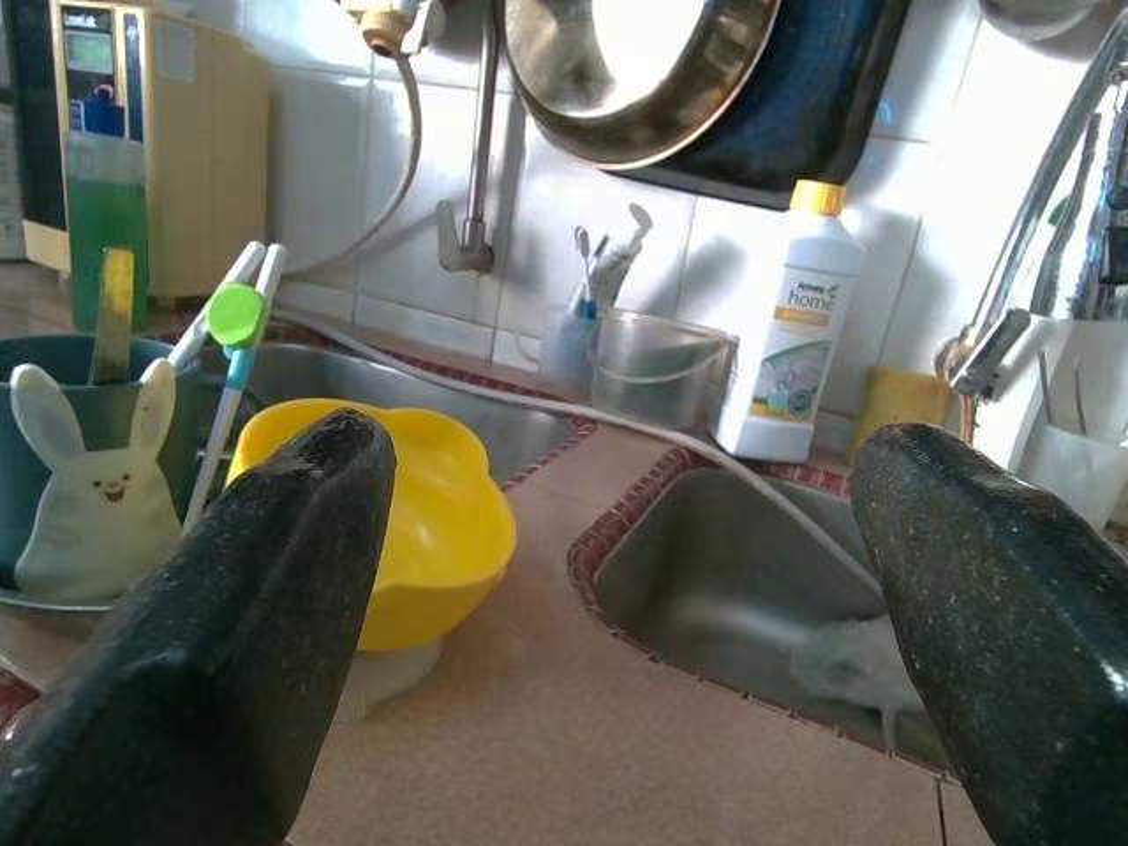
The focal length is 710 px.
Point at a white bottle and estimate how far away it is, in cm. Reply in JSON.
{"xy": [788, 339], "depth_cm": 55.5}
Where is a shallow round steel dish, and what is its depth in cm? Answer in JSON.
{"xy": [624, 80], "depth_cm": 57.4}
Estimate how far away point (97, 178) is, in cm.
59.8
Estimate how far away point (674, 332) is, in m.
0.570
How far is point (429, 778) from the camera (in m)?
0.228
